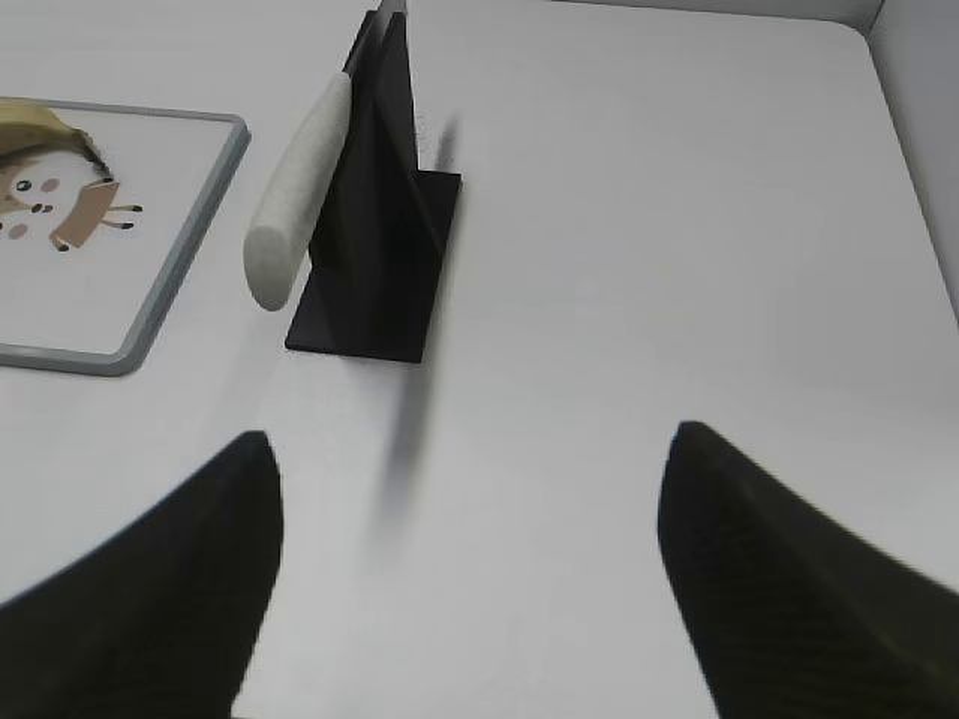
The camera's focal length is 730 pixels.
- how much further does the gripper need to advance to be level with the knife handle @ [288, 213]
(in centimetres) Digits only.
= 16.8
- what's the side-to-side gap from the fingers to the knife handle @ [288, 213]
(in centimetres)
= left: 6.6
